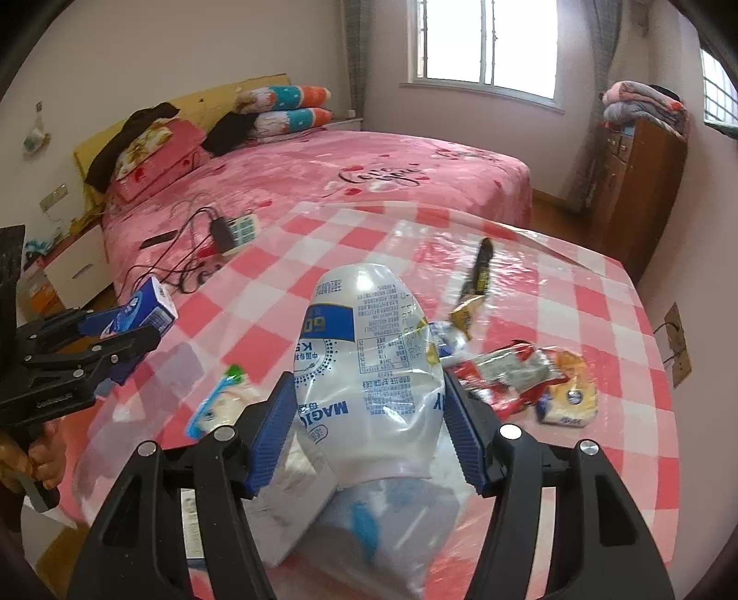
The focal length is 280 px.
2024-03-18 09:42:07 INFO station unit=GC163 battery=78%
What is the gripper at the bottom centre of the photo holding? A white plastic package with blue print
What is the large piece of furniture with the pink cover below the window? A bed
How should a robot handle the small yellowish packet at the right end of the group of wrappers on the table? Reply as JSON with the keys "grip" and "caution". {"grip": "pinch gently from opposite sides", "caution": "avoid squeezing hard, as the packet could burst or its contents could be crushed"}
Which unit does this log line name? The log line names unit GC163.
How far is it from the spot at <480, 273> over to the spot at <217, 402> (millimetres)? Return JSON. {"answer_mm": 290}
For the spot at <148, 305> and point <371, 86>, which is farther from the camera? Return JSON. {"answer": "point <371, 86>"}
